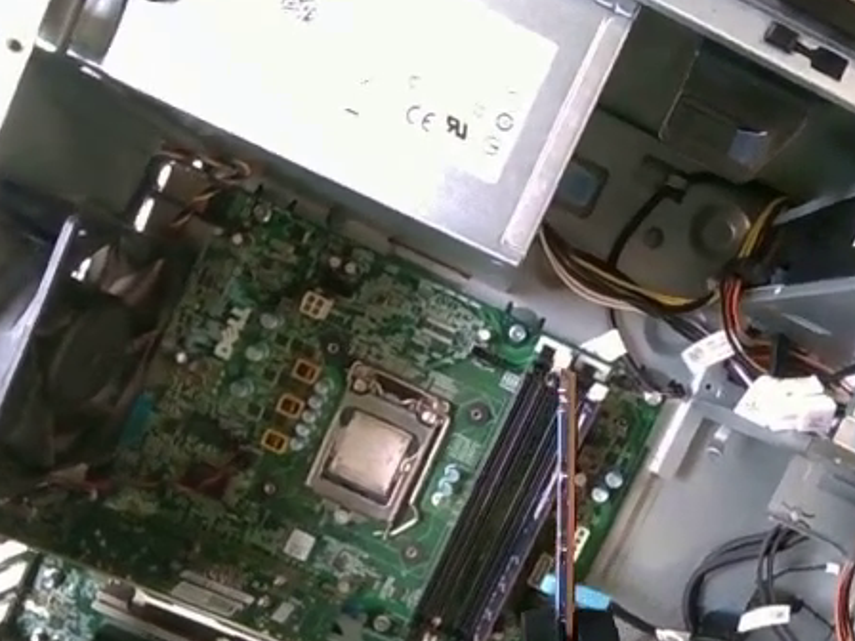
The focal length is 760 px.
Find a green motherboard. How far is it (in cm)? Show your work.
Pixel: (321, 409)
Opposite edges: (211, 613), (380, 252)
Size in the image = √((380 − 211)² + (613 − 252)²) = 399 px
Actual size ≈ 17.6 cm
Depth = focal length × actual size ÷ size in the image = 760 × 17.6 ÷ 399 = 33.5 cm
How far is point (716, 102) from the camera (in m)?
0.214
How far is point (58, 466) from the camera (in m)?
0.274
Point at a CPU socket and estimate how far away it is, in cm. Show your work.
Pixel: (388, 426)
Opposite edges: (350, 511), (404, 382)
Size in the image = √((404 − 350)² + (511 − 382)²) = 140 px
Actual size ≈ 6.7 cm
Depth = focal length × actual size ÷ size in the image = 760 × 6.7 ÷ 140 = 36.4 cm
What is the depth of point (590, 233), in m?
0.366
